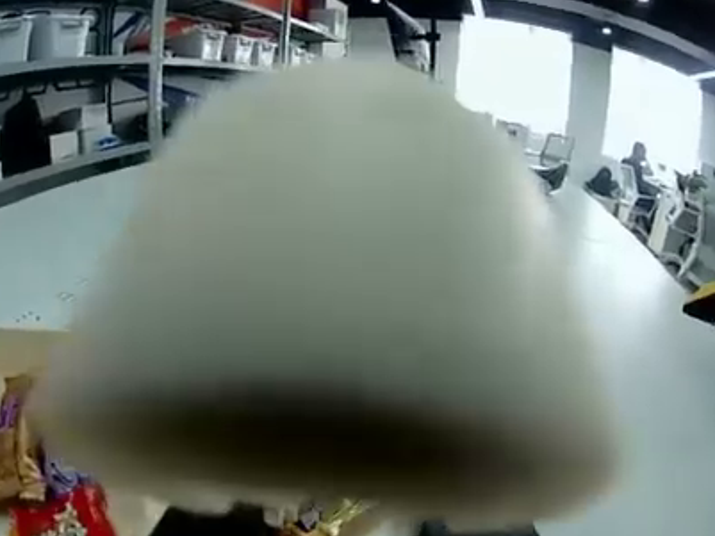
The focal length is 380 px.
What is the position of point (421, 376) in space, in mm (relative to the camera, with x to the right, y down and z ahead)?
(8, 13, 45)

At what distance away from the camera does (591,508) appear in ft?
0.393

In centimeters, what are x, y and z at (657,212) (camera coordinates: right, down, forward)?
(348.6, -70.9, 331.6)

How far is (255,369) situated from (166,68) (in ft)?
9.402

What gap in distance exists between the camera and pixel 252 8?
2.433 metres

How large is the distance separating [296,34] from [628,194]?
440.2cm

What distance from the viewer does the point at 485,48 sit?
4.515 m

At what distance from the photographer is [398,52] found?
1619mm

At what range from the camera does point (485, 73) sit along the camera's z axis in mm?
4640

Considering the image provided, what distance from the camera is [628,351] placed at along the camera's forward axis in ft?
0.780

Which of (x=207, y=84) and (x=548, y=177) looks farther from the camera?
(x=207, y=84)

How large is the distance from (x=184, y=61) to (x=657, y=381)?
2663 mm

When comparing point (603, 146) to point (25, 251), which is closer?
point (25, 251)

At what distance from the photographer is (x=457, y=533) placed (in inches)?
2.28

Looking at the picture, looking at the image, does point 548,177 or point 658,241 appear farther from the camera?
point 658,241

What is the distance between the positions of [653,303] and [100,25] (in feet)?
10.082

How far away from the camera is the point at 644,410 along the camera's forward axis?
0.581ft

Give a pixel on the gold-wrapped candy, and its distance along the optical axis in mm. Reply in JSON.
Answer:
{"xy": [320, 535], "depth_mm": 110}
